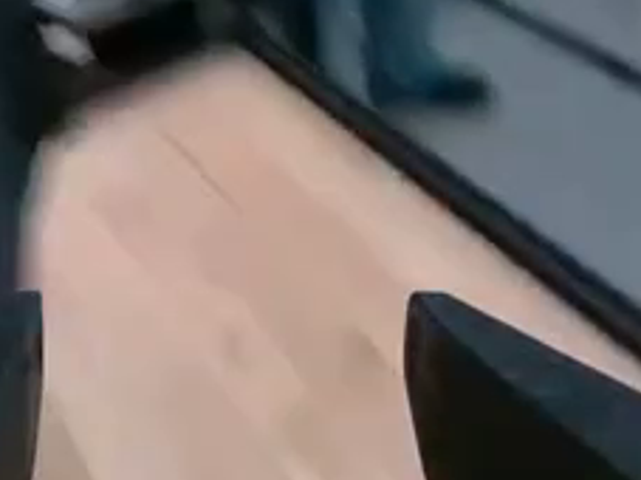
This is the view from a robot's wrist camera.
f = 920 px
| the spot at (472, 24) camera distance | 2.39 metres |
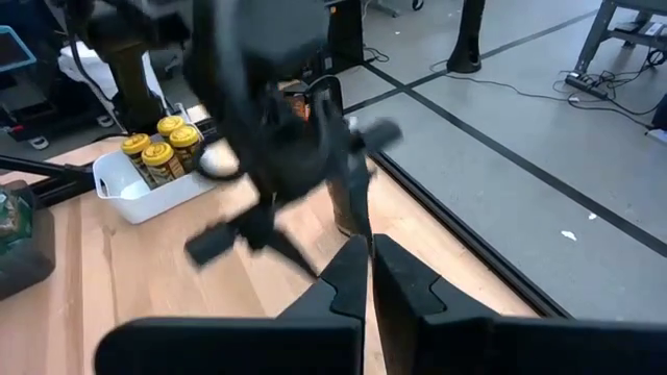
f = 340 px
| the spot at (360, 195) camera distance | 0.26 metres |
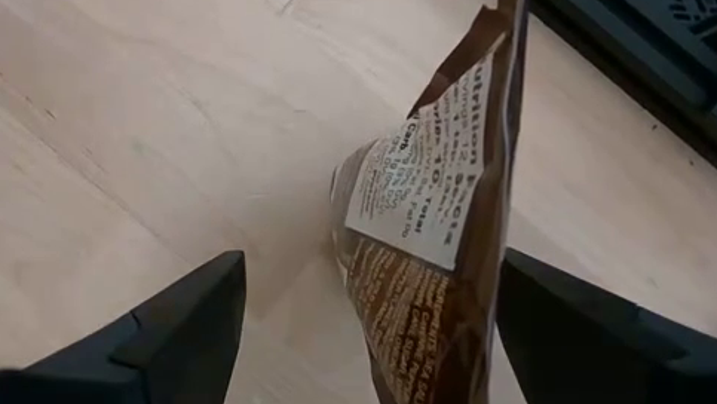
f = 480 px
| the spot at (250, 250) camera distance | 0.18 metres |
